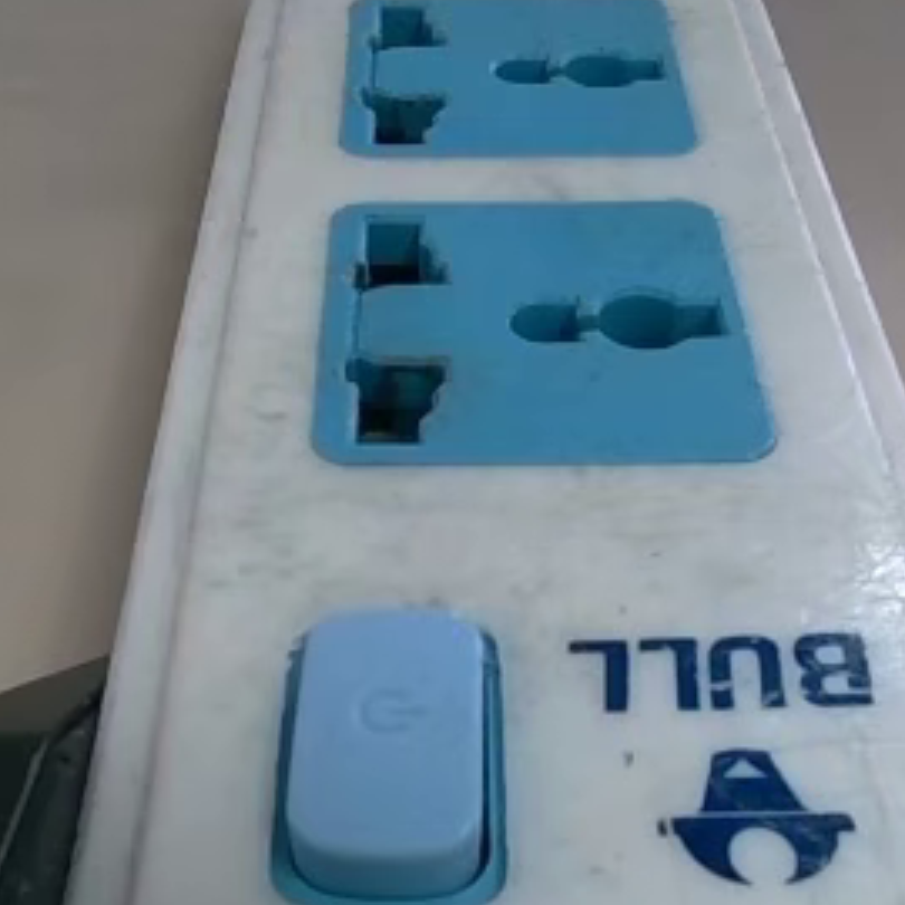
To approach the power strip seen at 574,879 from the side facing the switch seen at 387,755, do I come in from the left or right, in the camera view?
left
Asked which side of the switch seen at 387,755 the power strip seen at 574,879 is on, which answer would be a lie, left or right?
left
